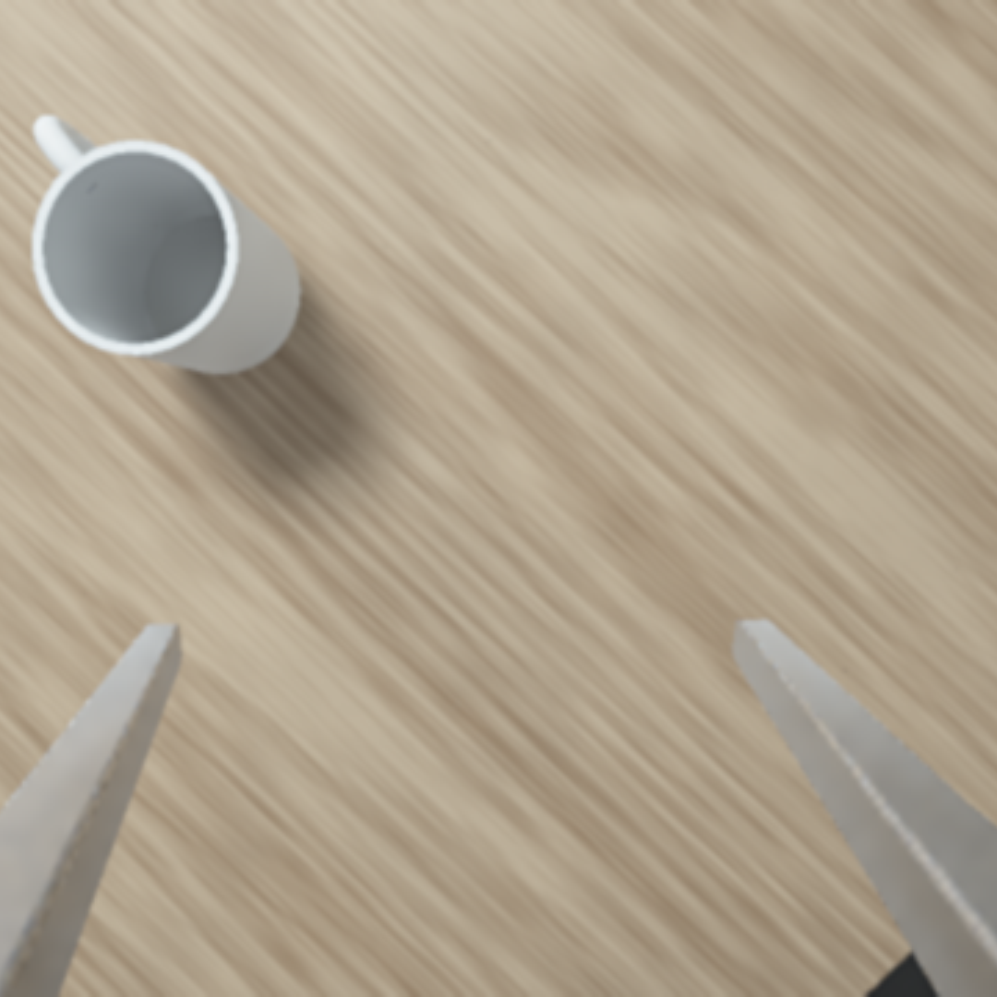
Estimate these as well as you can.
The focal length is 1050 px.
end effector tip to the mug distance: 12.8 inches
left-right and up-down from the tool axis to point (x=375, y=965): Left by 0.7 inches and down by 10.5 inches
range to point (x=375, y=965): 17.8 inches
